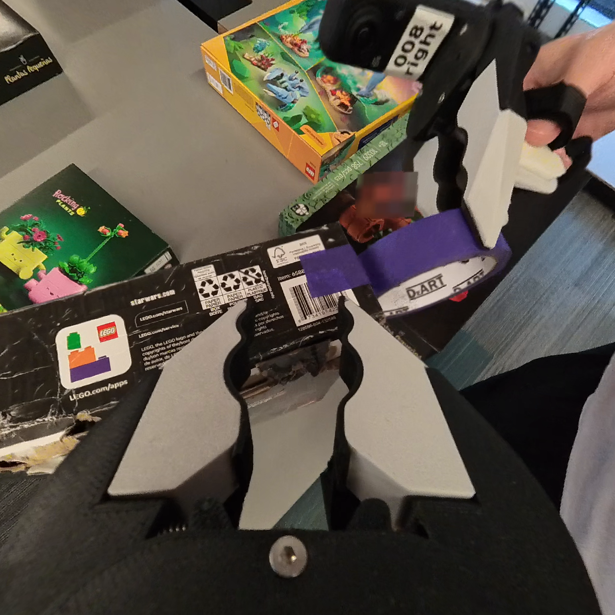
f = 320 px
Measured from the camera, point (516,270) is 133.2 centimetres away.
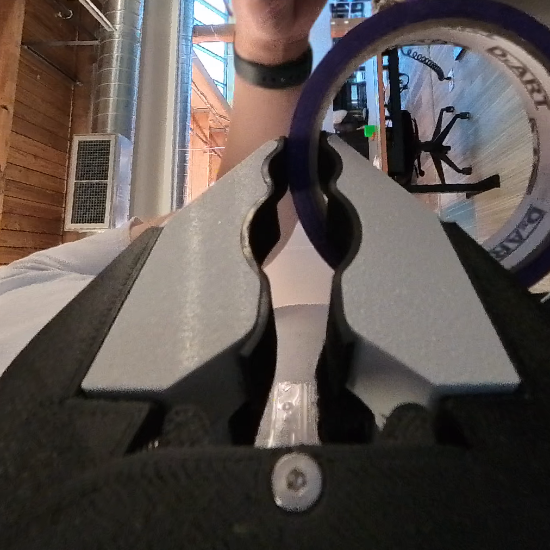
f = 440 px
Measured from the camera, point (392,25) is 11.1 centimetres away.
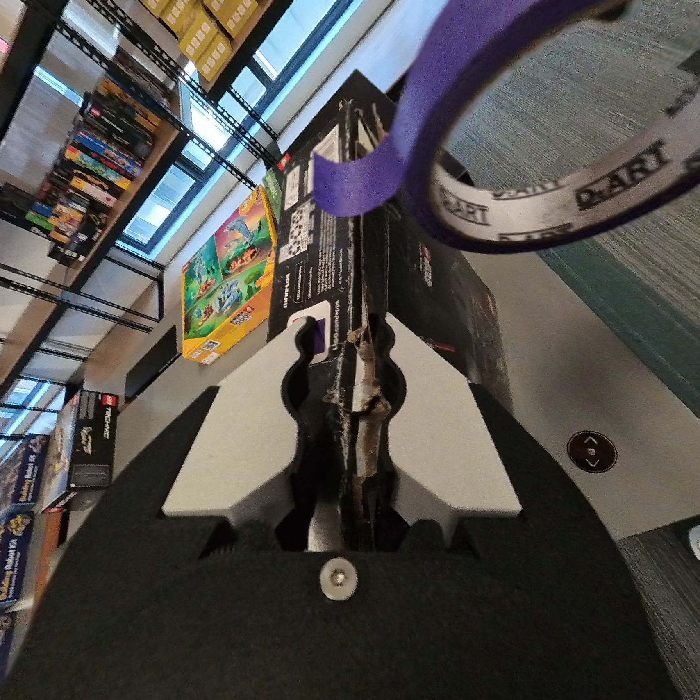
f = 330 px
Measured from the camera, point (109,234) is 173.6 centimetres away.
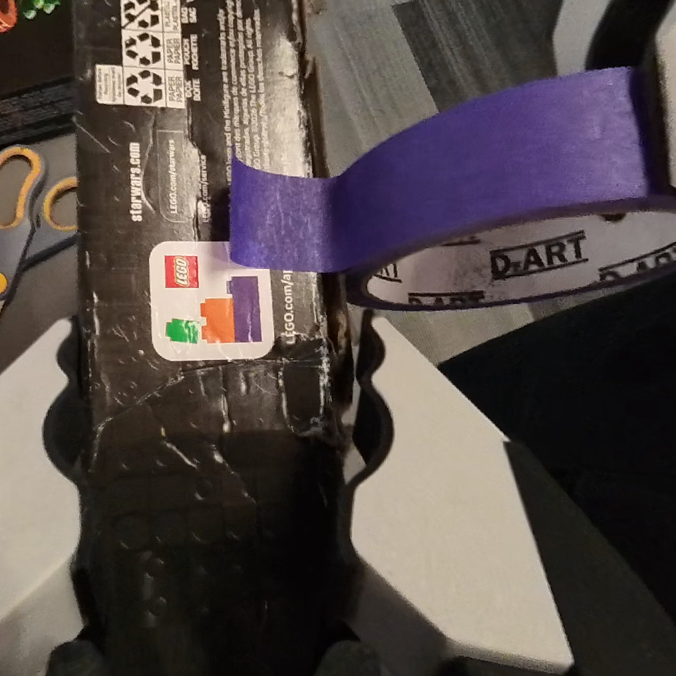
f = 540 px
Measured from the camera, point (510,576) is 7.3 centimetres away.
